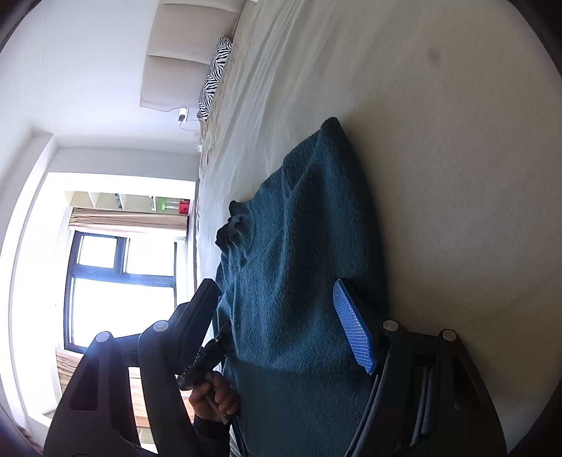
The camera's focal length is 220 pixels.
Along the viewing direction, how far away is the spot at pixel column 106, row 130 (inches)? 64.0 inches
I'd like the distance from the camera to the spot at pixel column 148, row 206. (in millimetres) 2442 millimetres
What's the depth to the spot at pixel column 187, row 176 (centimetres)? 211.4 centimetres
